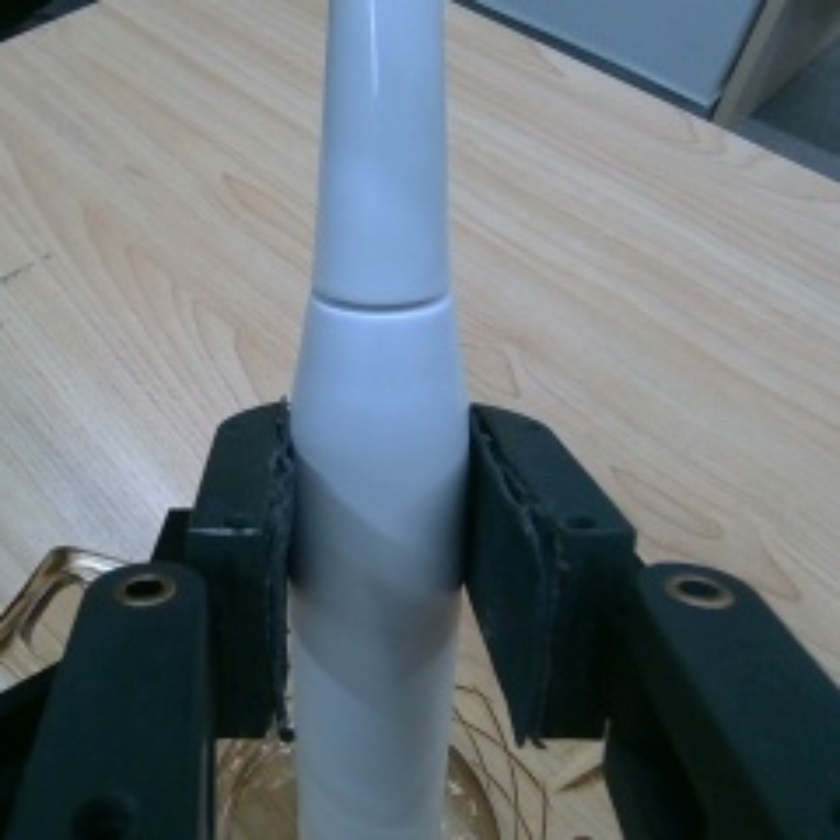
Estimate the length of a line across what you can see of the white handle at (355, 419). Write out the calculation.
Real size ≈ 2.1 cm
Edges: (292, 419), (467, 419)
Apparent size = 467 - 292 = 175 px
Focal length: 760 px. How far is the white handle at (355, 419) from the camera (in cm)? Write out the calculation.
Distance from the camera = focal length × real size / apparent size = 760 × 2.1 / 175 = 9.1 cm
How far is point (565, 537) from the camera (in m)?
0.072
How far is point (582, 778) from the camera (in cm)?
18.6
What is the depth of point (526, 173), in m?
0.319
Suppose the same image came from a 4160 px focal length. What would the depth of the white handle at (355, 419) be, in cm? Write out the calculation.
Distance from the camera = focal length × real size / apparent size = 4160 × 2.1 / 175 = 49.9 cm
